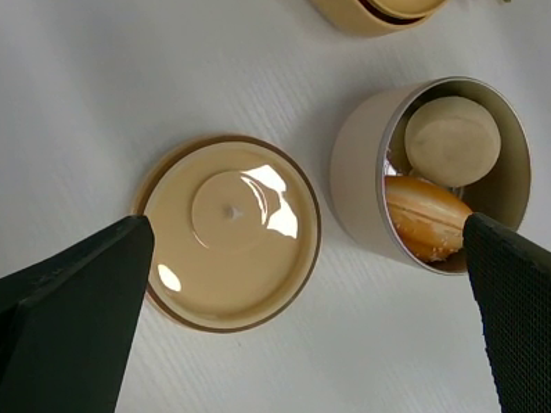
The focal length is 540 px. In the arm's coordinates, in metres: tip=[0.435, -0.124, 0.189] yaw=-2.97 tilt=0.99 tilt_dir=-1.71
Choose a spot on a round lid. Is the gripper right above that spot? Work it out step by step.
Round lid: pixel (231, 209)
Spot straight below the gripper: (178, 208)
Gap right in the image ≈ 0.030 m
Gap up in the image ≈ -0.001 m
Image right, in the arm's axes = (cos(yaw), sin(yaw)) = (cos(-2.97), sin(-2.97)) = (-0.985, -0.171)
Image up, in the arm's axes = (-sin(yaw), cos(yaw)) = (0.171, -0.985)
Move = gap right × image right + gap up × image up = 0.030 × (-0.985, -0.171) + (-0.001) × (0.171, -0.985) = (-0.030, -0.004) m
Goal = tip + move = (0.435, -0.124) + (-0.030, -0.004) = (0.405, -0.128) m
Distance to move = √((-0.030)² + (-0.004)²) = 0.030 m
Lined up (within 0.02 m)? 0.030 ≥ 0.02, so no
